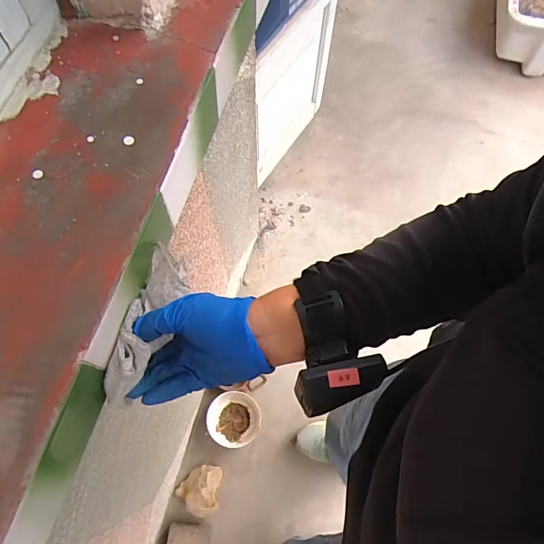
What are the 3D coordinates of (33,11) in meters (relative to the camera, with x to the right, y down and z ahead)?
(-0.232, -0.254, 0.401)

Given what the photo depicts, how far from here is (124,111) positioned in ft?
1.283

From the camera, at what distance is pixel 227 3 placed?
456 millimetres

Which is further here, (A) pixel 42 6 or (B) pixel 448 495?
(A) pixel 42 6

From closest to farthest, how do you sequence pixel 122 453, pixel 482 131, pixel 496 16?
pixel 122 453 < pixel 482 131 < pixel 496 16

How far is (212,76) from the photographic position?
1.395ft

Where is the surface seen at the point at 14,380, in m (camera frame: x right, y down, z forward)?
(-0.186, 0.079, 0.297)

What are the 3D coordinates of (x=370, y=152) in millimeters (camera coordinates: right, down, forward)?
(409, -495, 1708)

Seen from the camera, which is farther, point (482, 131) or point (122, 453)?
point (482, 131)

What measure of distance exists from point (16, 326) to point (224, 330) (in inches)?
6.22

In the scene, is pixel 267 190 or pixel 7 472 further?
pixel 267 190

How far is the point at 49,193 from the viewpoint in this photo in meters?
0.356

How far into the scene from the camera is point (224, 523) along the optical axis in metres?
1.150

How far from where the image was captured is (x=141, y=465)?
761mm

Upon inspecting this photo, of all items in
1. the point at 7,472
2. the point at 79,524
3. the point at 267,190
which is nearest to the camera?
the point at 7,472

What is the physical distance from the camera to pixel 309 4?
44.17 inches

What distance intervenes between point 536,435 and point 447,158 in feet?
5.870

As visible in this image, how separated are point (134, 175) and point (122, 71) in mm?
123

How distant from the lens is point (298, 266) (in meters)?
1.467

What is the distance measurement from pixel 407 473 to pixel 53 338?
262 millimetres

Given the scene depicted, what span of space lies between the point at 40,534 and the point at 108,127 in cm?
33.9

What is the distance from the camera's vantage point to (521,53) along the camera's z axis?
6.007 feet

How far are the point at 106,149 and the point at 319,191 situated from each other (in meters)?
1.284
